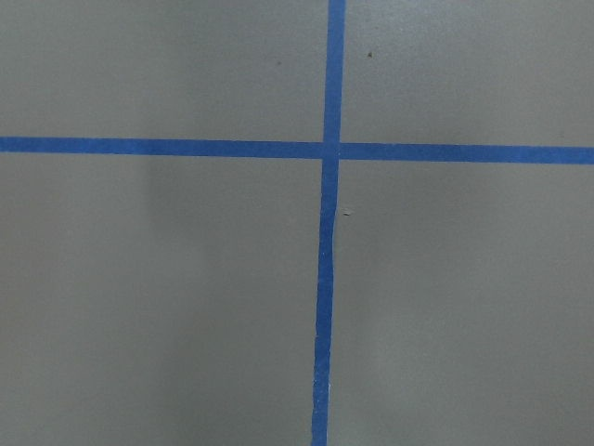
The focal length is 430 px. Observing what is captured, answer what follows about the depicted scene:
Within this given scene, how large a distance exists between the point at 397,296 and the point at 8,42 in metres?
0.297

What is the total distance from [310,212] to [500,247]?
0.118m

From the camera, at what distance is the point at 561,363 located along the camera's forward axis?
0.261m

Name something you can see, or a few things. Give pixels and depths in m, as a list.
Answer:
- tape crossing (330, 149): 0.264 m

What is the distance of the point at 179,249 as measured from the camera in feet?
0.900

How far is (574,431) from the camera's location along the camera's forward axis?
26.3cm

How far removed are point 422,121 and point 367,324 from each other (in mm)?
130

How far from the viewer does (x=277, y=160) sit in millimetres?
267

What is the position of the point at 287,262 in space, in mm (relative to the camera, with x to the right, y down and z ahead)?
(-6, 26, 270)

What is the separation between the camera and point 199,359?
277mm

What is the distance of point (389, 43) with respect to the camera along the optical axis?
258 mm

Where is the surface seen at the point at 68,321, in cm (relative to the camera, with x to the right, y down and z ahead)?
(-15.1, 6.6, 28.2)

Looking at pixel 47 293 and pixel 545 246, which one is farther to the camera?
pixel 47 293

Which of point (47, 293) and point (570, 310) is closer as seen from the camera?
point (570, 310)

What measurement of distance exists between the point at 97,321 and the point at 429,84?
0.847ft

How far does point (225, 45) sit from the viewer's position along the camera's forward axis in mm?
265

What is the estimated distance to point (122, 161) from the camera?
274mm
